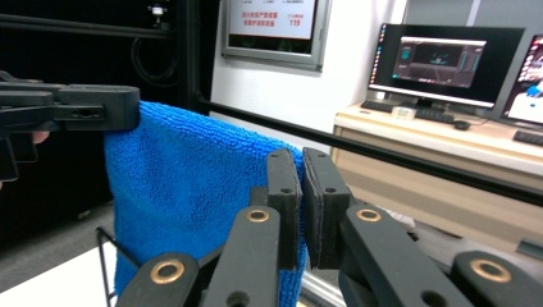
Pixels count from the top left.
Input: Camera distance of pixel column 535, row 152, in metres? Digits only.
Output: 1.003
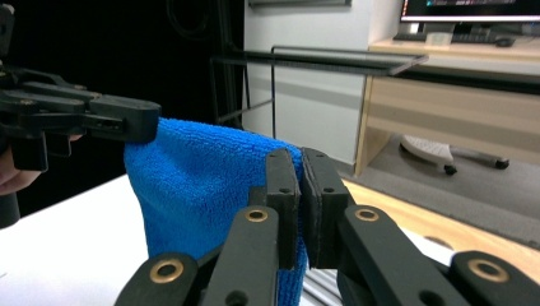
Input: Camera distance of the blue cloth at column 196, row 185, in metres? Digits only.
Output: 0.165
